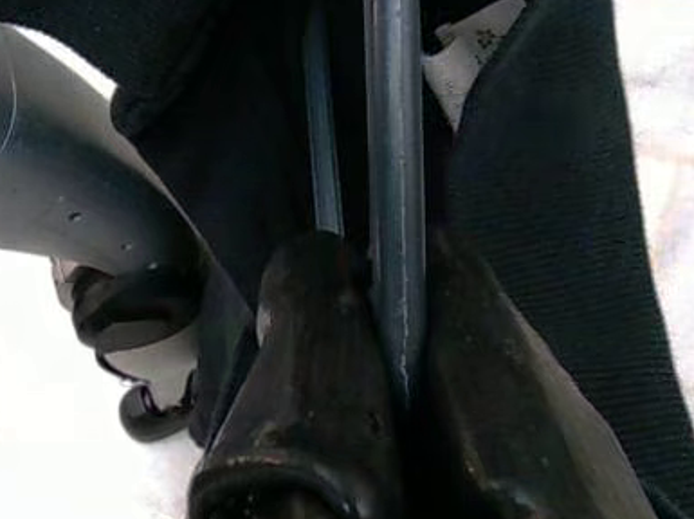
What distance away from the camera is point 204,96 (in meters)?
0.138

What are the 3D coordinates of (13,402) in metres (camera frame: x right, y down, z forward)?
(-0.358, 0.154, 0.760)

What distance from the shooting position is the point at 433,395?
0.065m

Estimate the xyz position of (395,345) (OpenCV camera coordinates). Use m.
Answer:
(0.005, 0.008, 0.071)

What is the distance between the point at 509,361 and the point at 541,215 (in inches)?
1.92

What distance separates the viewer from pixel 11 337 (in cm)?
79.2

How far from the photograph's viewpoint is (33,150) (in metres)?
0.269

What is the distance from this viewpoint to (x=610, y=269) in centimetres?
11.2

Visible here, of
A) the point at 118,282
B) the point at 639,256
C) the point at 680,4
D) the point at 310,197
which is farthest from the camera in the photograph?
the point at 680,4

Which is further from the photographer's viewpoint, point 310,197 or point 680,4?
point 680,4

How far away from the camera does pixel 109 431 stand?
2.430 feet

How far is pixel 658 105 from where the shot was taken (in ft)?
2.874

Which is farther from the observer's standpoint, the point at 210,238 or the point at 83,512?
the point at 83,512

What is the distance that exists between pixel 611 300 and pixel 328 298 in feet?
0.191

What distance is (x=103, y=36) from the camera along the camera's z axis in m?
0.123

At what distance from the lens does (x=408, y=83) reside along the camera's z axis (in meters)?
0.074

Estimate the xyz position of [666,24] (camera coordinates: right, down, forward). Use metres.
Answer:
(0.402, -0.297, 0.924)

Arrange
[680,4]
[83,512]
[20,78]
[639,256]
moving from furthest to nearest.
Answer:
[680,4], [83,512], [20,78], [639,256]

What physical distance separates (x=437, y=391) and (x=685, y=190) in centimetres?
85.2

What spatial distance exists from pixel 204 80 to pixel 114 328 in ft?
0.946

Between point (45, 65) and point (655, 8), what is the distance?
2.851 ft

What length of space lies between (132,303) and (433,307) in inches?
13.23

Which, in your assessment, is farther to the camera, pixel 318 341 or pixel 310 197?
pixel 310 197
